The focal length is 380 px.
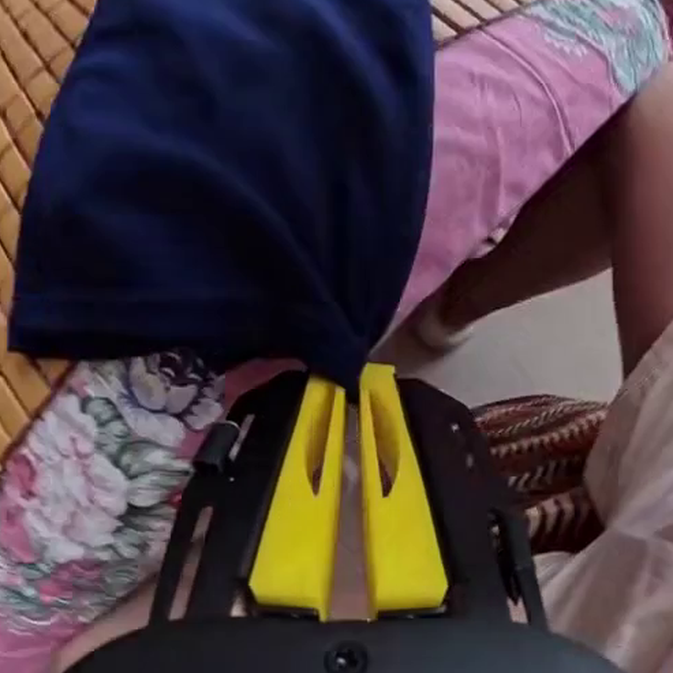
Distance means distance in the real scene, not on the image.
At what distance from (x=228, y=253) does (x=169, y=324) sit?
4.7cm

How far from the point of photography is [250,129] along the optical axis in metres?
0.182

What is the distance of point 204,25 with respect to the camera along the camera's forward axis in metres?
0.173

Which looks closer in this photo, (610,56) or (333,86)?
(333,86)

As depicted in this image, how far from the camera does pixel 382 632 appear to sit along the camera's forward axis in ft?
0.150

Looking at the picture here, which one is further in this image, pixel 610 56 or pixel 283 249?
pixel 610 56

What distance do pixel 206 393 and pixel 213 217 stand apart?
0.313 feet

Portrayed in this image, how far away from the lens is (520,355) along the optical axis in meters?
0.815

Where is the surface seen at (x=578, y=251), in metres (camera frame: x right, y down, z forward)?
(0.292, -0.107, 0.405)

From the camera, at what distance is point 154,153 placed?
0.553ft

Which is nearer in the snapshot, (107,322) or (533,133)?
(107,322)

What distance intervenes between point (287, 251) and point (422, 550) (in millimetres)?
149

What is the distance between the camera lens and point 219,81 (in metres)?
0.178

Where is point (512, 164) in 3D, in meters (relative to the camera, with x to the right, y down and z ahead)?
(0.117, -0.118, 0.229)

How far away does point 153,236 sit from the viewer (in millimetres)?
176

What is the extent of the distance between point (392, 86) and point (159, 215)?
0.142 m

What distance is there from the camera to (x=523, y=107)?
0.220m

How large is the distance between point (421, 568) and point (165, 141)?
0.682ft

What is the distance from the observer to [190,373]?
20.5 centimetres

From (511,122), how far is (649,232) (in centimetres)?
14.6

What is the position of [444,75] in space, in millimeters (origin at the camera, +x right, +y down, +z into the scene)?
(68, -172, 213)
